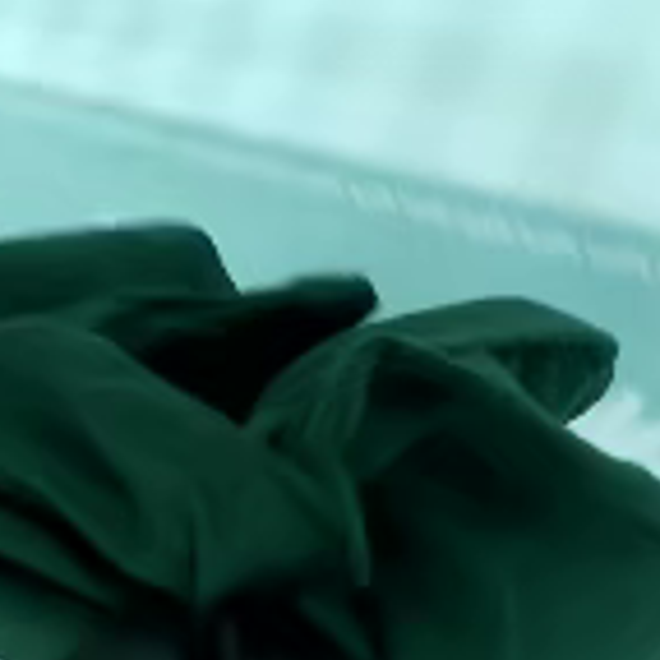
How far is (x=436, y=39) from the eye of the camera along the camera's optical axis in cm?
55.5

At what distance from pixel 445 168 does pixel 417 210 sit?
2.4 cm

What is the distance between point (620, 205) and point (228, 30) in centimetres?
25.6

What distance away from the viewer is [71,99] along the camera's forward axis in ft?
2.233

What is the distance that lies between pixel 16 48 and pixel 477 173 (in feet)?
1.168

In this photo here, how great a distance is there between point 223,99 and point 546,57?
0.184 metres

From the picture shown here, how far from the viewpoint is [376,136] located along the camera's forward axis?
0.564 m

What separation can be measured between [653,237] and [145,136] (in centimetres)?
30.3

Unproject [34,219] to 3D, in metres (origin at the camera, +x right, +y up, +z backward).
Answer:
(-0.193, 0.073, -0.679)

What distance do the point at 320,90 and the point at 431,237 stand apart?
4.33 inches

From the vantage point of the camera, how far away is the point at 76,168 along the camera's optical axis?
0.670 meters

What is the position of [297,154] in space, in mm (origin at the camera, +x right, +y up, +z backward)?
(-18, 96, -586)

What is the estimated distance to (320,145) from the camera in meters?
0.579

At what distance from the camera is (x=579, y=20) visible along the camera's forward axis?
528mm

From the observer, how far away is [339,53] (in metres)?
0.582

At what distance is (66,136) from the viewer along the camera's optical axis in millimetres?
677

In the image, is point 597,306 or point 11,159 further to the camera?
point 11,159

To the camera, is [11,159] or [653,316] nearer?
[653,316]

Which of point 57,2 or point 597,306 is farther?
point 57,2

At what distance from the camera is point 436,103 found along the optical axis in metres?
0.550

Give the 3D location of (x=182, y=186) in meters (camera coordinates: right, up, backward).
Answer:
(-0.087, 0.084, -0.622)
